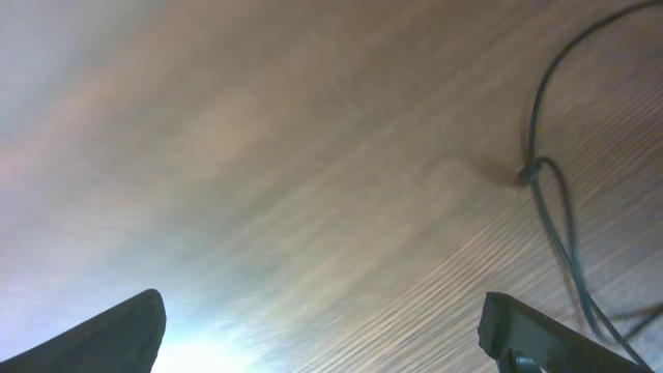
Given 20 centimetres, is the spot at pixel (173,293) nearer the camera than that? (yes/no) no
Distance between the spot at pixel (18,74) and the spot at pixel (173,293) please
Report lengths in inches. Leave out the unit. 10.8
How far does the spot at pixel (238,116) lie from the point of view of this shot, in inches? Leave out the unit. 11.9
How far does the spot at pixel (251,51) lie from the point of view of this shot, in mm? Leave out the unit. 316
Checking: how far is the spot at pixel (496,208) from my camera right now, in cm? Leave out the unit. 23.7
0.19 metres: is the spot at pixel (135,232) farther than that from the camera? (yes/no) yes
